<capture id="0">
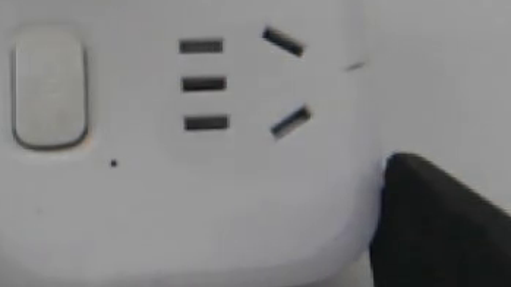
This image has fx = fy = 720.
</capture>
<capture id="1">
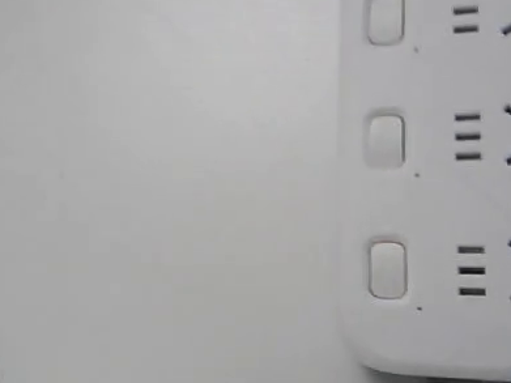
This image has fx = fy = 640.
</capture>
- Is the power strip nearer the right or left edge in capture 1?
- right
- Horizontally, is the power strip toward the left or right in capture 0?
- left
